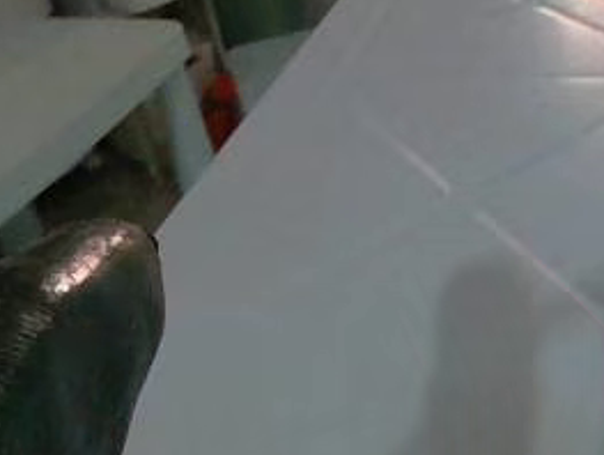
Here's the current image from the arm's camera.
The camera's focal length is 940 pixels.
Checking: how far is pixel (554, 437) from my camera right now? In centimetres, please.
Answer: Approximately 19.0 centimetres.
In this picture, how far from the camera is pixel (552, 230)? In centimetres, please.
Answer: Maybe 25.2 centimetres.
Given pixel (531, 116) and pixel (161, 299), return the one farther from the camera.
Answer: Probably pixel (531, 116).
Does pixel (150, 327) sit beyond the 6.3 centimetres mark from the camera? Reply YES or NO.
Answer: YES
What depth would a depth sensor at the camera report for pixel (283, 444)? In centimetres, please.
Answer: I'd say 20.4 centimetres.
